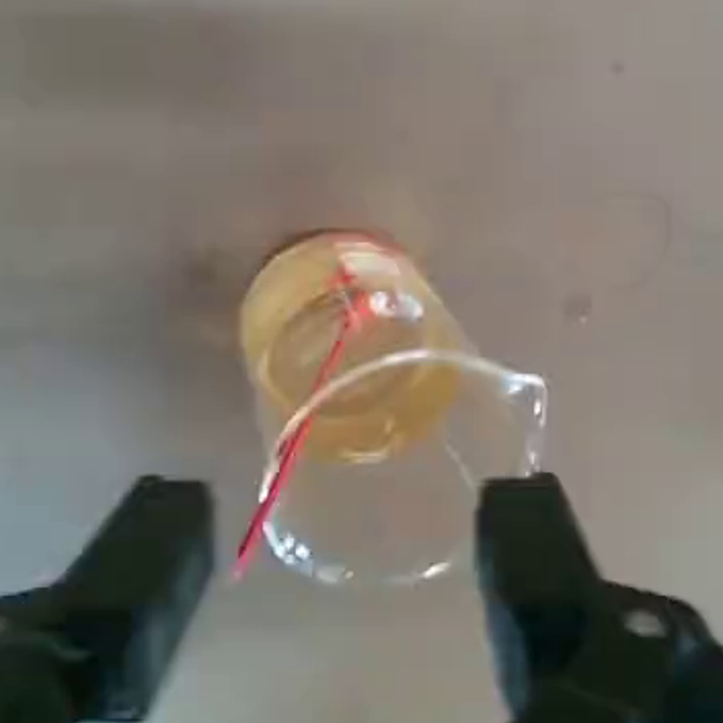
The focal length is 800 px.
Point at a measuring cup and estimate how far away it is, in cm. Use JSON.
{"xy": [387, 422], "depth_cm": 27.4}
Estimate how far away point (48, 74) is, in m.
0.24
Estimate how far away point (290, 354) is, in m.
0.23
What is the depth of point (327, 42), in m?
0.26
